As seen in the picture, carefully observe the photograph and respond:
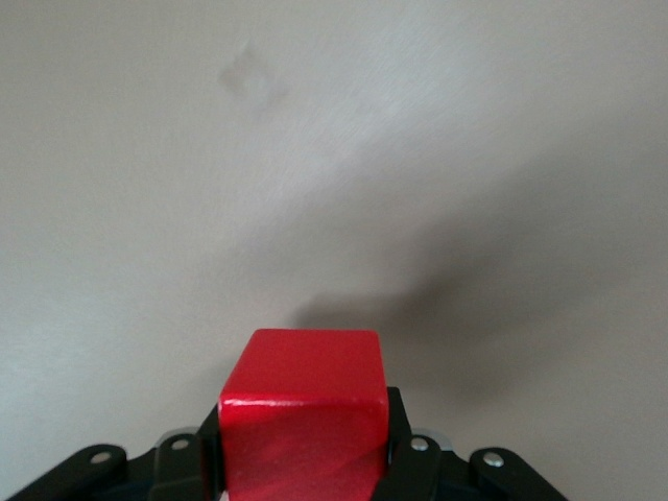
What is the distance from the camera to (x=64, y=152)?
206mm

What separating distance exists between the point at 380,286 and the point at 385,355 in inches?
1.51

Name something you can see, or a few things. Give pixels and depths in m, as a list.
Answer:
- bright red block (302, 411): 0.119 m

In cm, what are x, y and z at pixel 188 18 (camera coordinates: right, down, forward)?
(-7.0, -11.1, 18.7)

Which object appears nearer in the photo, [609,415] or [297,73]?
[297,73]

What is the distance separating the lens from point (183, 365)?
8.92 inches

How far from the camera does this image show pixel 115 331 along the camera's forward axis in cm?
22.6

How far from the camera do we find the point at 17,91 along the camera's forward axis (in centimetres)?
20.1

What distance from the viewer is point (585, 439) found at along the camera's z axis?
0.706ft

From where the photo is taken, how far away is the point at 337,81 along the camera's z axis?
0.617 ft

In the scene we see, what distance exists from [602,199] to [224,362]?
8.24 inches

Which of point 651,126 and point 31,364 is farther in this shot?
point 31,364

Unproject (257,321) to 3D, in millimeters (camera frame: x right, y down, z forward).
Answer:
(-43, 36, 217)

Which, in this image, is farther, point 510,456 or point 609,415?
point 609,415

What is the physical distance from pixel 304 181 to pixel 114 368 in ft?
0.51

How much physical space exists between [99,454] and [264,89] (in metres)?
0.16

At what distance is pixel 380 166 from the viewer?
0.20 metres

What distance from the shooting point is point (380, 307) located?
0.688 ft
